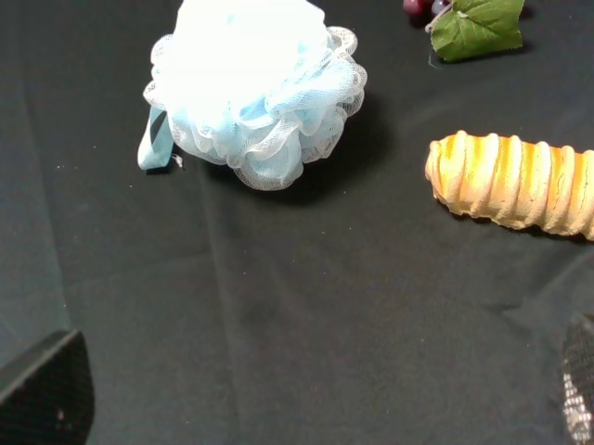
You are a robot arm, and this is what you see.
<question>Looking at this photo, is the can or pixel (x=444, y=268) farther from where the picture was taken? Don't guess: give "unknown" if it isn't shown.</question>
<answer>unknown</answer>
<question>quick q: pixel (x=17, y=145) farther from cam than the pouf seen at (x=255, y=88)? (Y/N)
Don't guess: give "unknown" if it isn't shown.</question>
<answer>Y.</answer>
